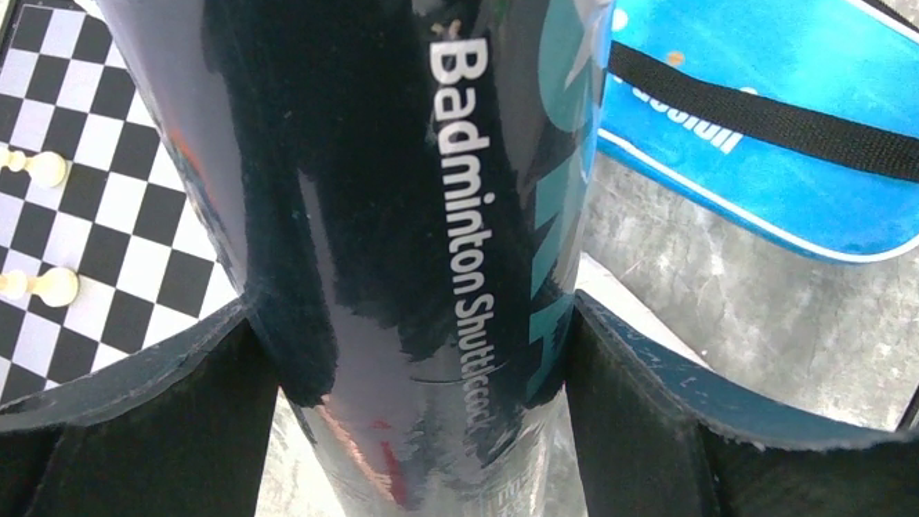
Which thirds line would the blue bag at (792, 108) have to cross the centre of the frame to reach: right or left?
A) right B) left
B)
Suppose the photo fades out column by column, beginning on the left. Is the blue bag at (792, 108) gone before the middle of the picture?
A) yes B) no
B)
